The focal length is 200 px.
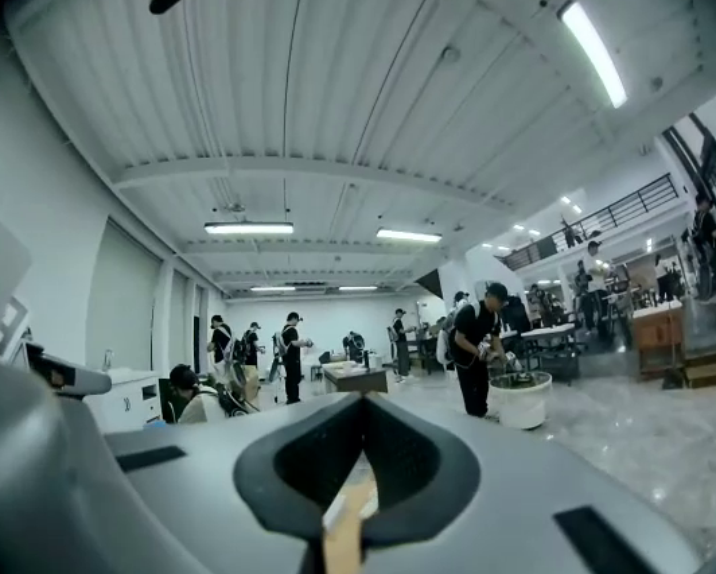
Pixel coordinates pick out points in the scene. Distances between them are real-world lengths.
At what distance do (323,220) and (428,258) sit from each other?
2634 mm

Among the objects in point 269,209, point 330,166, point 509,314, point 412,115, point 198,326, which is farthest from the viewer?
point 198,326

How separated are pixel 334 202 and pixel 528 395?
3.022 metres

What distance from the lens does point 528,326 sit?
3.004 meters

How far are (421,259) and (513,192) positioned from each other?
243.8 centimetres

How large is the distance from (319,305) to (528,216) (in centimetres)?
466.6

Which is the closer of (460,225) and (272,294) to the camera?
(460,225)

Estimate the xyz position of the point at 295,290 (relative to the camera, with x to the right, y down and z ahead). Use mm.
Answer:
(-1548, 79, 4922)

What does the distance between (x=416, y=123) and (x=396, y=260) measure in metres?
3.340

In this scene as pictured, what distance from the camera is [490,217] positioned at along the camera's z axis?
124.23 inches

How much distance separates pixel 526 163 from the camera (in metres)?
1.883

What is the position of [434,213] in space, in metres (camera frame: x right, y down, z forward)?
(1.213, -1.188, 3.050)

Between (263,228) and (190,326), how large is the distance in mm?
2943

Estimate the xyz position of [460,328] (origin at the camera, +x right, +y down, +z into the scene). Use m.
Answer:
(0.953, 0.378, 1.731)

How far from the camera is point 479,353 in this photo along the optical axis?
1583mm

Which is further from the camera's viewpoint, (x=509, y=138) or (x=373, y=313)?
(x=373, y=313)

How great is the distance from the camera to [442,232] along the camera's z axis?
12.081 feet

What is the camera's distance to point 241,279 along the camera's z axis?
4.579 metres

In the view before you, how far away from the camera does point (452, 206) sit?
286.9cm

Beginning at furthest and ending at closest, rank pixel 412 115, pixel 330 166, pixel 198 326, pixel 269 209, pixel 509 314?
pixel 198 326, pixel 509 314, pixel 269 209, pixel 330 166, pixel 412 115

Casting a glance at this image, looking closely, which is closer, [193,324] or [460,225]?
[460,225]

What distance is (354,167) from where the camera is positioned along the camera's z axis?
1.968 meters

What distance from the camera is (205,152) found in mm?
1520
